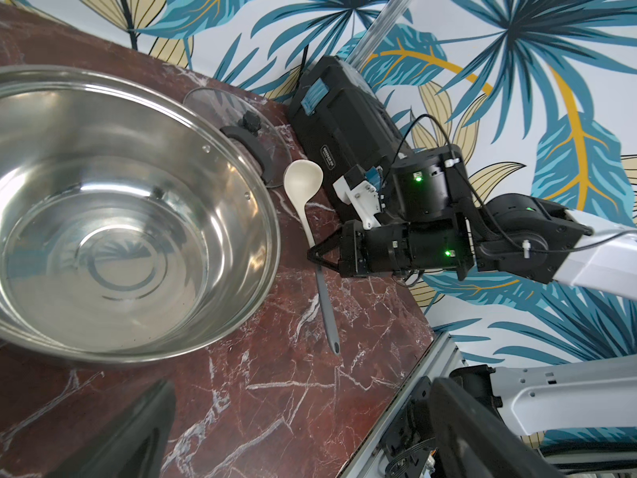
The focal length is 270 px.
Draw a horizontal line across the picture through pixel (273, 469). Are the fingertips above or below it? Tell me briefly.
In the picture, the fingertips are above pixel (273, 469).

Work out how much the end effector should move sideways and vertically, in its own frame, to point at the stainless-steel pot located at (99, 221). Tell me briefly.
Go 0.226 m to the left and 0.032 m down.

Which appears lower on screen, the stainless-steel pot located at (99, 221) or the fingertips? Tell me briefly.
The fingertips are lower in the photo.

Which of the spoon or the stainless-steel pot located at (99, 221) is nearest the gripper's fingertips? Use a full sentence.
Of the spoon and the stainless-steel pot, the one the claw is nearest to is the stainless-steel pot.

